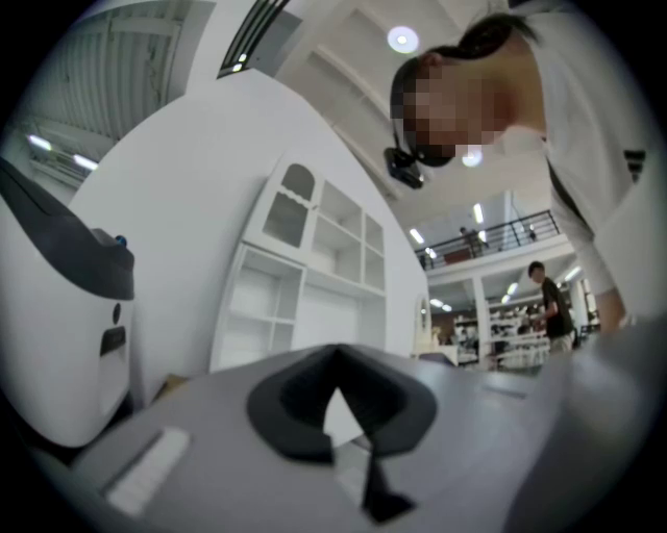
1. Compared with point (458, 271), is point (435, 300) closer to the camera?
no
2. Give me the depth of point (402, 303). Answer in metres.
1.80 m
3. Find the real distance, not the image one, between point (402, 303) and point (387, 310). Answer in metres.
0.87 m
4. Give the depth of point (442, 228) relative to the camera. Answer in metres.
5.65 m
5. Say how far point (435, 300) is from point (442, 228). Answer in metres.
3.10 m
